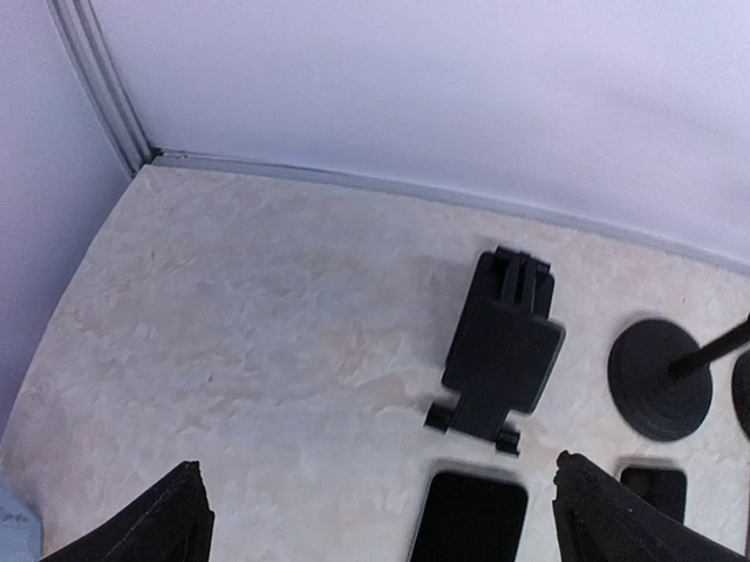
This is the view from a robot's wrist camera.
Q1. From the wrist camera's view, if the gripper slides left, is it moving away from or toward the phone at (472, 515)?
A1. away from

Q2. If the phone at (472, 515) slid a bit rightward in the camera's view, would the room between it and the gripper become larger or smaller?
A2. larger

